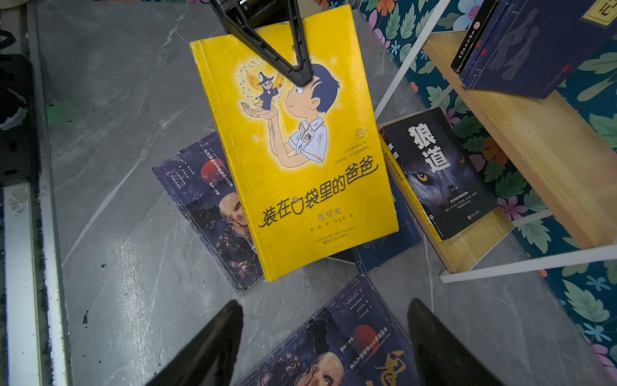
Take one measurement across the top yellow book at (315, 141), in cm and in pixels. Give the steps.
True size ~ 14.4 cm
Edge pixels: (228, 162), (376, 127)
Apparent size = sqrt((376 - 228)**2 + (162 - 127)**2) = 152 px
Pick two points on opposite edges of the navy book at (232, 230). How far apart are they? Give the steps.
True size ~ 20.9 cm
Edge pixels: (183, 149), (261, 277)
Apparent size = sqrt((261 - 183)**2 + (277 - 149)**2) = 150 px
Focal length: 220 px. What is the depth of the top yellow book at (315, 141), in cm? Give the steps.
Distance = focal length * true size / apparent size = 220 * 14.4 / 152 = 20.8 cm
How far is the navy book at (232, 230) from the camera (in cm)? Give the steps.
Distance = focal length * true size / apparent size = 220 * 20.9 / 150 = 30.7 cm
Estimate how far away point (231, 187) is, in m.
0.324
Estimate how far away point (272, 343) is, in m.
0.275
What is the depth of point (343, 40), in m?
0.200
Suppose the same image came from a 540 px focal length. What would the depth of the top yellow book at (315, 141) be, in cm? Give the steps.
Distance = focal length * true size / apparent size = 540 * 14.4 / 152 = 51.2 cm
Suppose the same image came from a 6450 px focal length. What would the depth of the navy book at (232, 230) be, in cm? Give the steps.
Distance = focal length * true size / apparent size = 6450 * 20.9 / 150 = 898.7 cm
